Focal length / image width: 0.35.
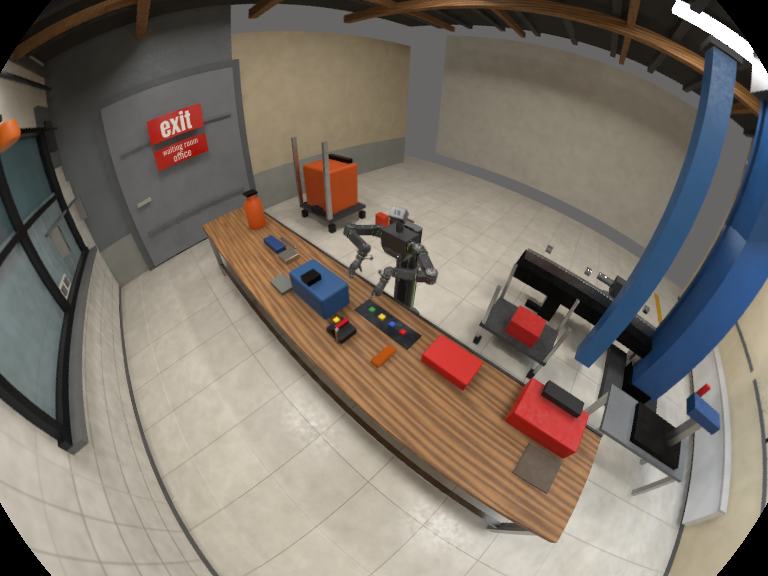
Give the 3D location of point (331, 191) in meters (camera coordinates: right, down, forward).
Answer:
(-0.856, -1.573, 4.073)

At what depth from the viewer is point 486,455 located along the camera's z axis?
1208 mm

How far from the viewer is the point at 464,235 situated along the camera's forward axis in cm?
458.6

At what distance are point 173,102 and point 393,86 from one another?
550.8cm

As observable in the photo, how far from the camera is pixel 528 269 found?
2874 millimetres

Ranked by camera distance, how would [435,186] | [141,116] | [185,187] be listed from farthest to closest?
[435,186], [185,187], [141,116]

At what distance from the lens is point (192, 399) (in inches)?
84.14

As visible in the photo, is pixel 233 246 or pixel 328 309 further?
pixel 233 246

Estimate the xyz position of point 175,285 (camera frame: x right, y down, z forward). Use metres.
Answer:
(-3.392, -0.041, 3.385)

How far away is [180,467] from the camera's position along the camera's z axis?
158.1 cm

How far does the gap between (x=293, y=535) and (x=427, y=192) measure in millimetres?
6509

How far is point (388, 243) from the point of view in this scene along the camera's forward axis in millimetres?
2144

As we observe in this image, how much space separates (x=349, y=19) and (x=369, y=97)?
2203 millimetres

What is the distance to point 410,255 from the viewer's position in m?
2.174

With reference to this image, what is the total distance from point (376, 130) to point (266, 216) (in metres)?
4.837

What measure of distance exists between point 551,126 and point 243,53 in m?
7.930

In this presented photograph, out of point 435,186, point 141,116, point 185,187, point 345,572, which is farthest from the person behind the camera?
point 435,186

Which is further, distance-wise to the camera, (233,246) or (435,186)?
(435,186)

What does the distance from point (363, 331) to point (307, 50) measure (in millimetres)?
5631

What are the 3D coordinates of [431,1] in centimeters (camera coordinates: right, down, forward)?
(79.2, -477.5, 249.3)

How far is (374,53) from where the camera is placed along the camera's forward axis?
4746 millimetres

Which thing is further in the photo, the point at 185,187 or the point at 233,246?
the point at 185,187

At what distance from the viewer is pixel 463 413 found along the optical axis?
1.411m
